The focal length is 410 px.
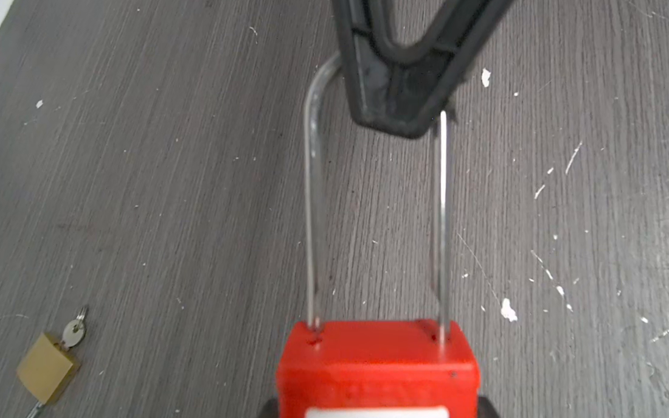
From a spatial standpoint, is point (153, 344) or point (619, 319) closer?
point (619, 319)

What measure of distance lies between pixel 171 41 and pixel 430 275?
0.971ft

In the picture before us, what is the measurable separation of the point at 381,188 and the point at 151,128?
20.1 centimetres

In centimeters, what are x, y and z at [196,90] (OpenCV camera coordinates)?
(-10.8, -9.0, 33.8)

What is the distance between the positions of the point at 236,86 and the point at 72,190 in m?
0.15

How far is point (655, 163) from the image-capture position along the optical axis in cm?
20.5

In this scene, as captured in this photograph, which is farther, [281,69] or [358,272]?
[281,69]

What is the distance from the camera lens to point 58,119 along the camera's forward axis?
1.255 ft

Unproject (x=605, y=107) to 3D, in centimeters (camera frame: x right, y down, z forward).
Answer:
(16.0, -5.6, 22.3)

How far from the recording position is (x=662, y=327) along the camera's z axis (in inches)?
7.26

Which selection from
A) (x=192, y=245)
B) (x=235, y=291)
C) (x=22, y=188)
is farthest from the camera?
(x=22, y=188)

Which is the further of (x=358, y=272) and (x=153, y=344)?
(x=153, y=344)

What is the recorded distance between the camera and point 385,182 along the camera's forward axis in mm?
256

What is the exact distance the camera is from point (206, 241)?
0.946 feet

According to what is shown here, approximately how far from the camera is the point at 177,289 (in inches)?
11.17

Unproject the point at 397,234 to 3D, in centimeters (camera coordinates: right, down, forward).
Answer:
(3.9, 1.4, 24.3)

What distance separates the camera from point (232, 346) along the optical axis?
0.845ft

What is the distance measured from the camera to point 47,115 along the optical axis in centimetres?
39.0

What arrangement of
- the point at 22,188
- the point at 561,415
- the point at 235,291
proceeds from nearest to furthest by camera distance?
the point at 561,415
the point at 235,291
the point at 22,188

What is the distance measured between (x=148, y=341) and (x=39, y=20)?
0.36 meters

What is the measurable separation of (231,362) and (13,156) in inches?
11.29

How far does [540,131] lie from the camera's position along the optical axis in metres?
0.23

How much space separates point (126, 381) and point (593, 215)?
294 mm
